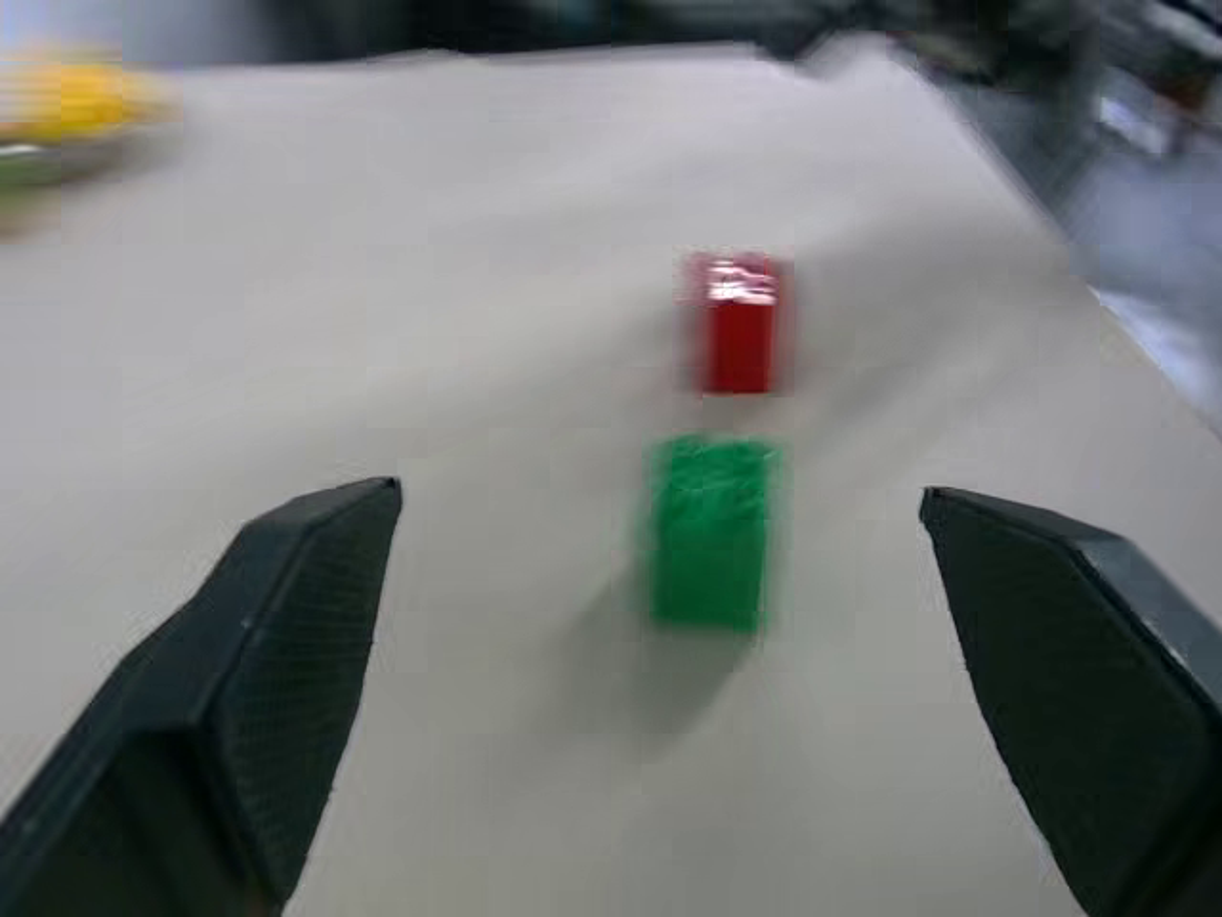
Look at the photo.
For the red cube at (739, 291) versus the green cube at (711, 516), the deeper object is the red cube.
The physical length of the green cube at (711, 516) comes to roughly 4.4 centimetres.
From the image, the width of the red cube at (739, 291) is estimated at 2.7 centimetres.
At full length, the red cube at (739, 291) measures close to 4.7 centimetres.
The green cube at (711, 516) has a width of 2.6 centimetres.
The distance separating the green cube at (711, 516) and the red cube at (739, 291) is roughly 10.4 centimetres.
